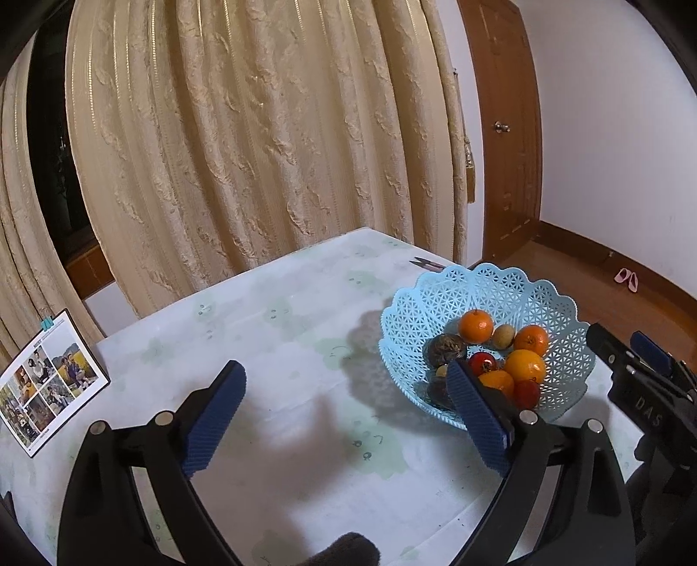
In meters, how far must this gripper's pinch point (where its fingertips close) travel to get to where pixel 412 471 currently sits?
0.130

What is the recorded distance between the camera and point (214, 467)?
0.189m

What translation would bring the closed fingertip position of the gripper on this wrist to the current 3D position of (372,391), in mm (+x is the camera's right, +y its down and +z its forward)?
(26, 67, 118)

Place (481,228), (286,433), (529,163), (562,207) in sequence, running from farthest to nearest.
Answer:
1. (562,207)
2. (529,163)
3. (481,228)
4. (286,433)

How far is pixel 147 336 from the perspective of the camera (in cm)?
37.3

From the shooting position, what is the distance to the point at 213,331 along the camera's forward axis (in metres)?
0.367

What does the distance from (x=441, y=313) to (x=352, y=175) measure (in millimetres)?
586

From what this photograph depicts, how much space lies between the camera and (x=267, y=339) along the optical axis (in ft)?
1.111

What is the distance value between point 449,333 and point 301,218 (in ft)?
1.694

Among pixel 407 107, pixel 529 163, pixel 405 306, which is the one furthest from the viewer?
pixel 529 163

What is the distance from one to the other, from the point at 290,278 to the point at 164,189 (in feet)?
1.141

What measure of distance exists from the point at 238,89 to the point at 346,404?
72.0 centimetres

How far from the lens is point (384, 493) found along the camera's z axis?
0.159 m

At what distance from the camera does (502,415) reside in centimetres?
6.5

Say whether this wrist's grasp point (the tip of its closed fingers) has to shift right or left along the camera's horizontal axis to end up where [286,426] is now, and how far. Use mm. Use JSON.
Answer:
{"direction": "left", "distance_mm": 56}

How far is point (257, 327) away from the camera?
0.363 meters

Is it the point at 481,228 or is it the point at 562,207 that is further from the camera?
the point at 562,207

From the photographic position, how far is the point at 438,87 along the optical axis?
27.02 inches

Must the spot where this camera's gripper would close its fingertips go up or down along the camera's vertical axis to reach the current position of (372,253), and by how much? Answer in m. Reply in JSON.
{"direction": "up", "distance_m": 0.096}

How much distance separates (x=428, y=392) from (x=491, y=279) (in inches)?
6.56

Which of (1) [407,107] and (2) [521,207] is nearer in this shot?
(1) [407,107]

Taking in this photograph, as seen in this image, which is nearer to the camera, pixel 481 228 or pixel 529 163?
pixel 481 228

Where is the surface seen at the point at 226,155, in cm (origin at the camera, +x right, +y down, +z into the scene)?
(-31.6, -35.0, 60.0)

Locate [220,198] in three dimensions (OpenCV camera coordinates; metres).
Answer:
(-0.287, -0.203, 0.542)

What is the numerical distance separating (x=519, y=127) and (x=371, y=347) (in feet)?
6.249

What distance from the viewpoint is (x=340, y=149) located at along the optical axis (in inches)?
28.01

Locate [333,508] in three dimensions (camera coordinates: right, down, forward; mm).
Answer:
(-9, 171, 154)
